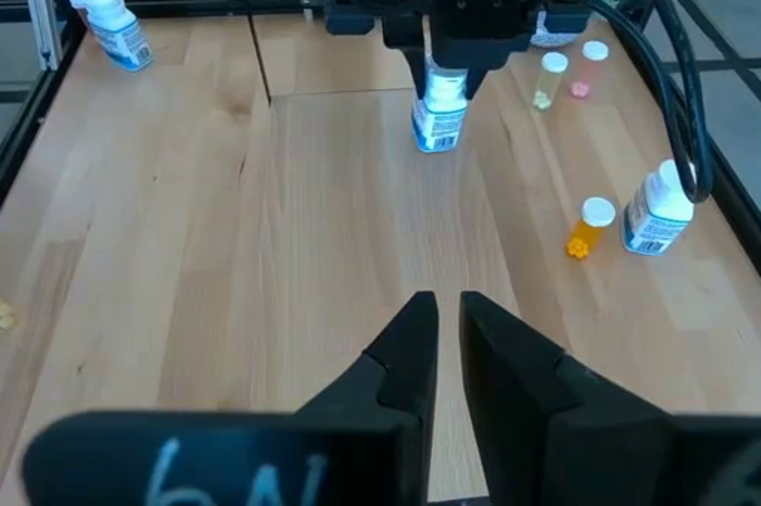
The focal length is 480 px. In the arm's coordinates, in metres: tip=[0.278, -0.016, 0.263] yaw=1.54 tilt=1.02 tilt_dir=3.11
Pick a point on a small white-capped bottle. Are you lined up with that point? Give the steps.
Small white-capped bottle: at (658, 210)
Where the gripper would land if lowered vertically: below the picture
Offset right in the picture ≈ 0.214 m
Offset up in the picture ≈ 0.213 m
Picture right, in the arm's axes = (cos(yaw), sin(yaw)) = (cos(1.54), sin(1.54)) = (0.031, 1.000)
Picture up, in the arm's axes = (-sin(yaw), cos(yaw)) = (-1.000, 0.031)
Move = offset right × picture right + offset up × picture up = 0.214 × (0.031, 1.000) + 0.213 × (-1.000, 0.031) = (-0.206, 0.221) m
Goal = tip + move = (0.278, -0.016) + (-0.206, 0.221) = (0.072, 0.205) m
Distance to move = √((-0.206)² + 0.221²) = 0.302 m
Lined up (within 0.02 m)? 0.302 ≥ 0.02, so no
